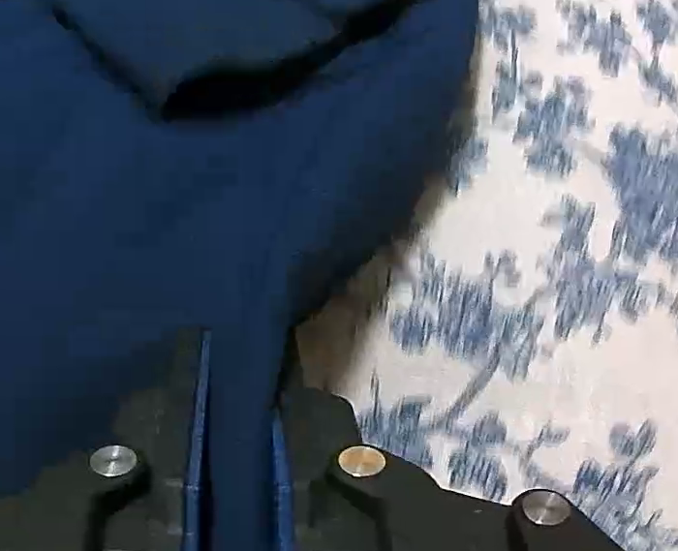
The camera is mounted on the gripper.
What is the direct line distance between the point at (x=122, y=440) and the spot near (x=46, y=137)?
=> 0.114 meters
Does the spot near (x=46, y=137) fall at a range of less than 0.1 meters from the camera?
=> no
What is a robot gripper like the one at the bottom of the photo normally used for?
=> It is normally used for grasping and moving objects.
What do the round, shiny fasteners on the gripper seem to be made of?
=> Metal
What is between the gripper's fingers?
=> A fold of dark blue fabric is between the gripper's fingers.
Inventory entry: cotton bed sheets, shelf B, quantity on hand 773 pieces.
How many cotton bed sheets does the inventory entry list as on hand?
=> The entry lists 773 pieces on hand.
